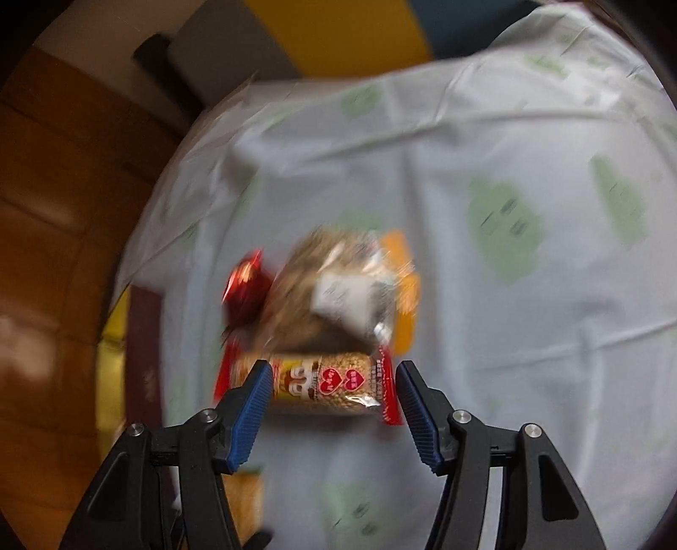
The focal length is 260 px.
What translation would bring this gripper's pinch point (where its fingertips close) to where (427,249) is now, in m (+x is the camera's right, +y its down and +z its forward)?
(0.052, -0.062, 0.008)

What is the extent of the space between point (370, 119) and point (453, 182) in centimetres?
10.5

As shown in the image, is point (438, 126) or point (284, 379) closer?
point (284, 379)

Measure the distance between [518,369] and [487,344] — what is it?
21mm

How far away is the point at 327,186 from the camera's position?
186mm

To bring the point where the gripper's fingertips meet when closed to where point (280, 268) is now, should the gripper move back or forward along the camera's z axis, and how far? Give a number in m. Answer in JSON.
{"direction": "forward", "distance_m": 0.056}

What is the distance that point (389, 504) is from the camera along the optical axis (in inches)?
4.03

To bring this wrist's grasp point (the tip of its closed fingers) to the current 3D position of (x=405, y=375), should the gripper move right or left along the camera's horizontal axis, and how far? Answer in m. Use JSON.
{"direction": "right", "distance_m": 0.029}

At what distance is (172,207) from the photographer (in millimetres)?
370

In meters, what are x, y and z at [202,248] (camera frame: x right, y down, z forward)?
(-0.143, -0.051, 0.258)

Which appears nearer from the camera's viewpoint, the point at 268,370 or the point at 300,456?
the point at 268,370

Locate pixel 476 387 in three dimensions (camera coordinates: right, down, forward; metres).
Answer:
(0.069, 0.044, 0.105)

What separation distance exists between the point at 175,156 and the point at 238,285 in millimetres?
741

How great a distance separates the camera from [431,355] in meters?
0.12

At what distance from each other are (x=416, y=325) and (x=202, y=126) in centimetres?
76.6

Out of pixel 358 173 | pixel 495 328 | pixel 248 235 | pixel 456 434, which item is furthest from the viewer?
pixel 248 235

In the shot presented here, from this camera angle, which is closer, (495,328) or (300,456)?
(495,328)

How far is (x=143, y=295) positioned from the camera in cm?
26.8

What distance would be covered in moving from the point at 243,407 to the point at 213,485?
0.04 meters

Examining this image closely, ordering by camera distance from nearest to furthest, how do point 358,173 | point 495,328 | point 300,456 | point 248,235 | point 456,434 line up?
point 456,434 < point 495,328 < point 300,456 < point 358,173 < point 248,235

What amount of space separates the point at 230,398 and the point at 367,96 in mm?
274

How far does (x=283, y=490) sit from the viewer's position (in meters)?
0.13

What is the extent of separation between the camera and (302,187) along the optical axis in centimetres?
19.6

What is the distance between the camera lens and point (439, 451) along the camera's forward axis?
6.3cm

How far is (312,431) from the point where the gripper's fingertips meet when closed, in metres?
0.05

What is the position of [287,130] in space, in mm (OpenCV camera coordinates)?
(-51, -187, 251)

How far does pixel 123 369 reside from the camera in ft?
0.67
